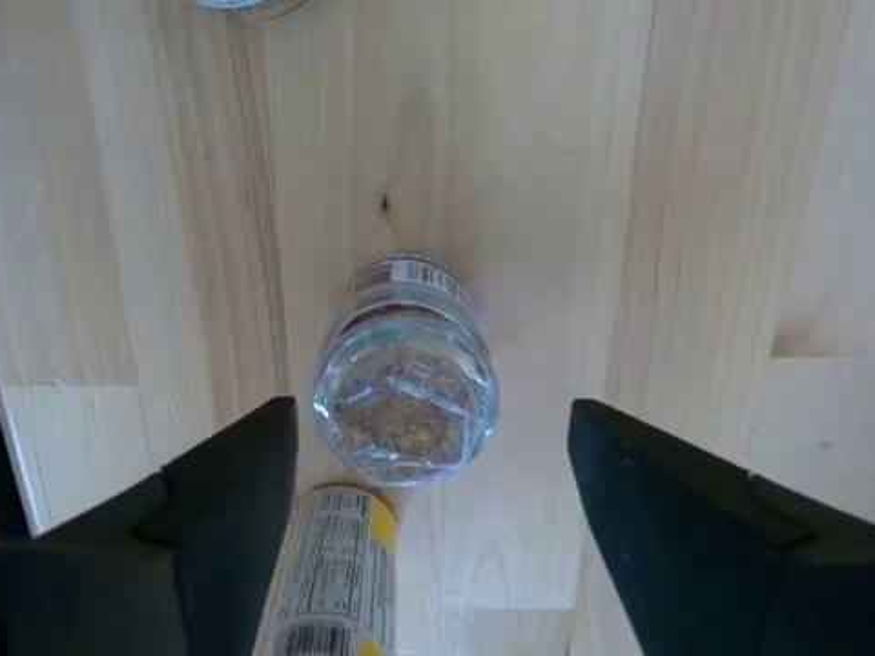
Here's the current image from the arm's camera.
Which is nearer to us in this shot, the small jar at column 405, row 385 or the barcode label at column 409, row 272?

The small jar

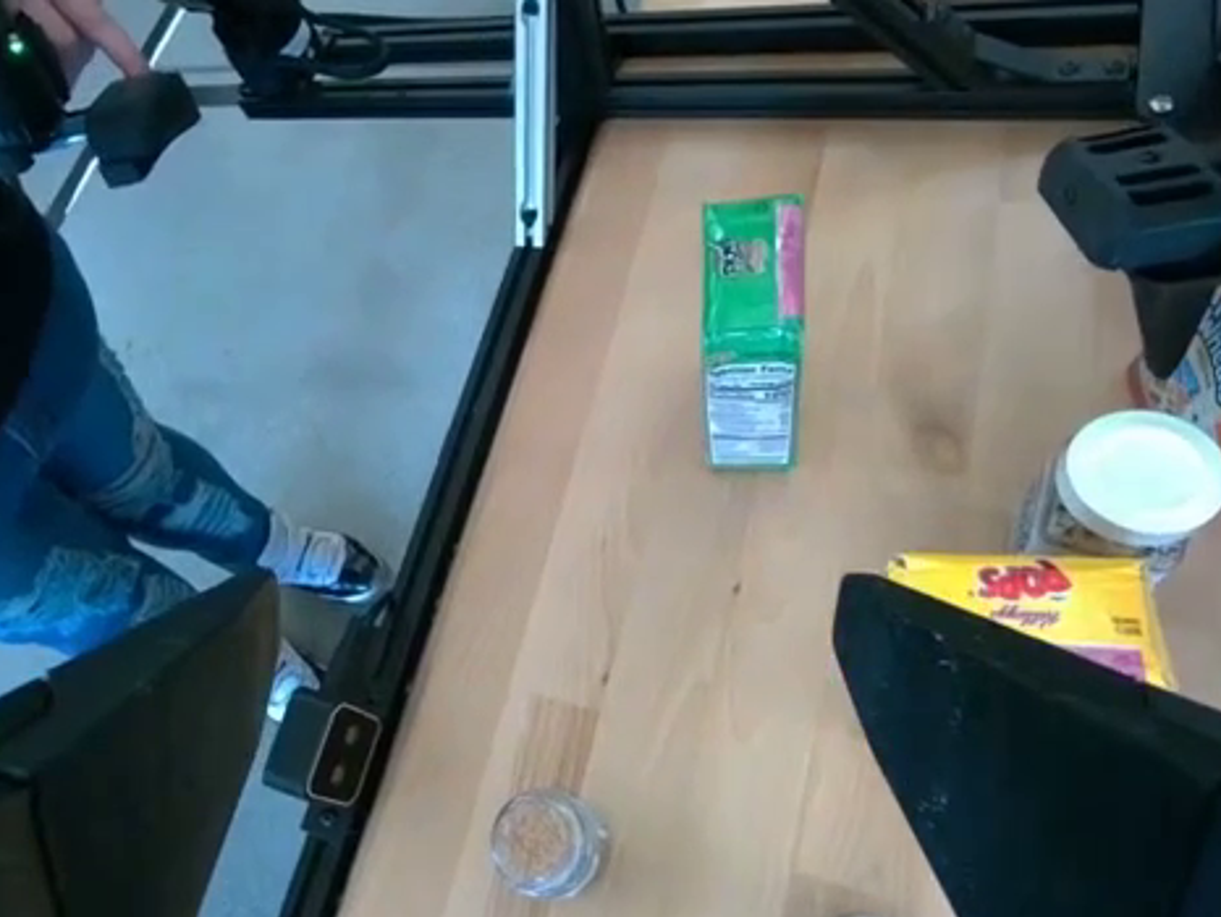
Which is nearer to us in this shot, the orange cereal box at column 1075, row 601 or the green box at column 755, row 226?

The orange cereal box

